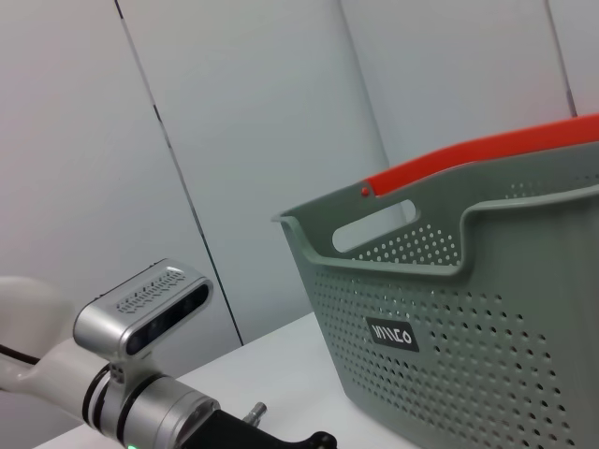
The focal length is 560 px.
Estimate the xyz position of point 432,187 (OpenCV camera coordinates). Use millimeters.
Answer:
(140, -42, 623)

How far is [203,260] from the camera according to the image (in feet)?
2.901

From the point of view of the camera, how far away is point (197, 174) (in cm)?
86.9

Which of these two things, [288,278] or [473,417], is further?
[288,278]

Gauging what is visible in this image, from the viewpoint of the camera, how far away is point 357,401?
0.495 metres

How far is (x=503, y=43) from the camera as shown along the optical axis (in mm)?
623

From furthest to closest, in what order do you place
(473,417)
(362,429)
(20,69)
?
1. (20,69)
2. (362,429)
3. (473,417)

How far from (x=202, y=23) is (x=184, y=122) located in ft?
0.483

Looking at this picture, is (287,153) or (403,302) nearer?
(403,302)

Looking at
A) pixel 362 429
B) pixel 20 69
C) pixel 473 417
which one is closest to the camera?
pixel 473 417

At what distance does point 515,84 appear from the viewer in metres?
0.626

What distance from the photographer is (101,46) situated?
2.669 feet

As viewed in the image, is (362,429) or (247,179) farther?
(247,179)

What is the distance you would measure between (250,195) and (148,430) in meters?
0.558

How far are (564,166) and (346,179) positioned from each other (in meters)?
0.441

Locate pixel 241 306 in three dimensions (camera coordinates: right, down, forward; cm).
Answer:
(-10.3, 12.9, 90.9)

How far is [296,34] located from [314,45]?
34mm

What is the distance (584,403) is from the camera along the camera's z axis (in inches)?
10.79

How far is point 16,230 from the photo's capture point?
80.3 centimetres

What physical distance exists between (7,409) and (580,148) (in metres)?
0.811

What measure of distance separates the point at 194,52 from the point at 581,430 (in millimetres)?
738

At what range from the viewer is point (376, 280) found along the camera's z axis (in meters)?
0.383

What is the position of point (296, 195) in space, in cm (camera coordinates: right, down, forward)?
(-1.5, -4.9, 91.7)
